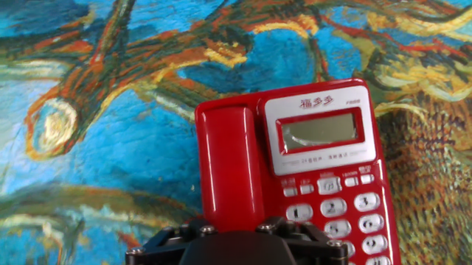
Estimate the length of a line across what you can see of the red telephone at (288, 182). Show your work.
Actual size ~ 16.4 cm
Opposite edges: (202, 193), (385, 170)
Size in pixels = sqrt((385 - 202)**2 + (193 - 170)**2) = 184 px
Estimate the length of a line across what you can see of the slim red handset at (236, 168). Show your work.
Actual size ~ 4.7 cm
Opposite edges: (201, 172), (258, 166)
Size in pixels = sqrt((258 - 201)**2 + (172 - 166)**2) = 57 px
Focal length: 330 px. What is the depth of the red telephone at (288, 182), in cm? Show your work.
Distance from the camera = focal length * actual size / size in pixels = 330 * 16.4 / 184 = 29.4 cm
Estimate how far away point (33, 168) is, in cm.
34.3
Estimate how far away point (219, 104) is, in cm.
30.0
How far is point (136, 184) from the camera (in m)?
0.341
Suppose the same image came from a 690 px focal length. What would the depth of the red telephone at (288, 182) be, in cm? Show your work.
Distance from the camera = focal length * actual size / size in pixels = 690 * 16.4 / 184 = 61.5 cm
